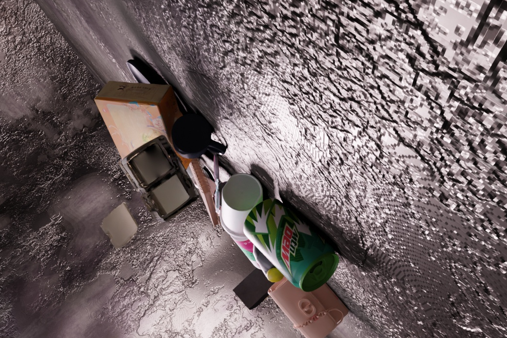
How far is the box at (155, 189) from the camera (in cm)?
84.6
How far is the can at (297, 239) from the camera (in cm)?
70.9
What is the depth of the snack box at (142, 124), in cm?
91.8
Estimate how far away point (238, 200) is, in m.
0.836
